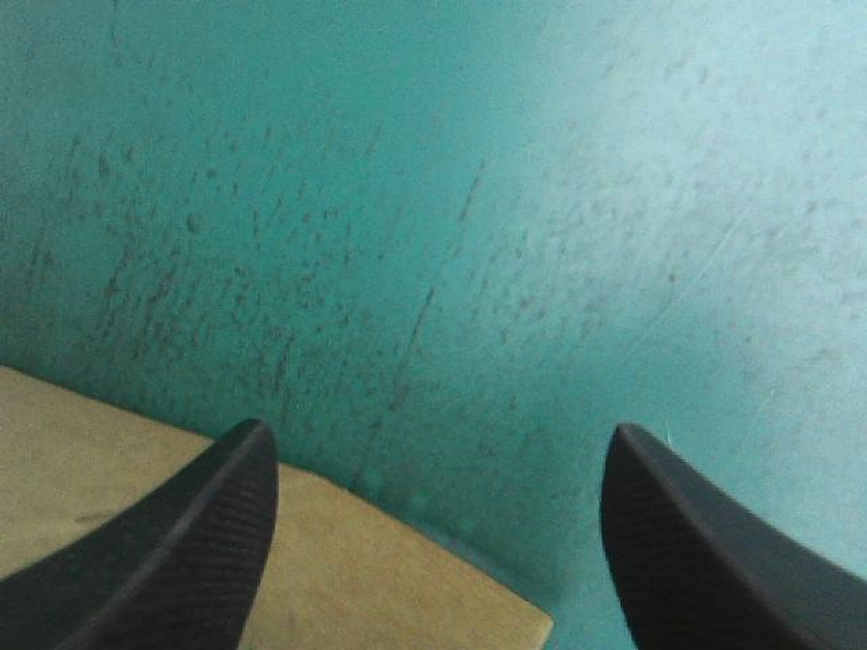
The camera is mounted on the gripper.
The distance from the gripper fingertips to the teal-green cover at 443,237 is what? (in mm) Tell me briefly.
The gap between the jaw tips and the teal-green cover at 443,237 is about 148 millimeters.
